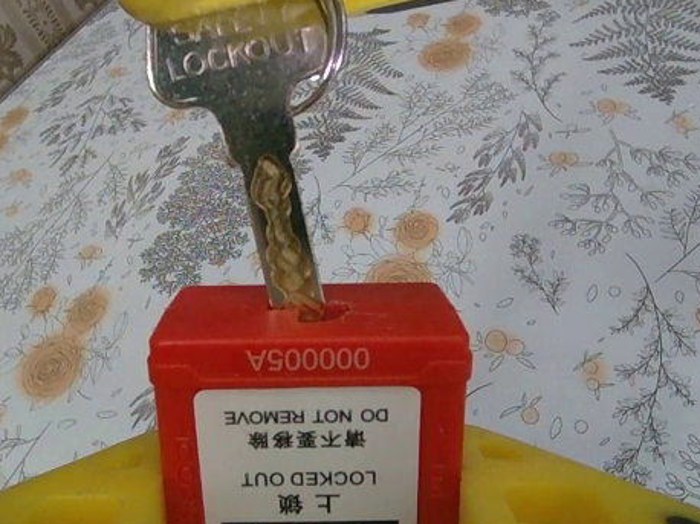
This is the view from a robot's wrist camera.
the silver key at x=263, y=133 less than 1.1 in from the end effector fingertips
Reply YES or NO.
NO
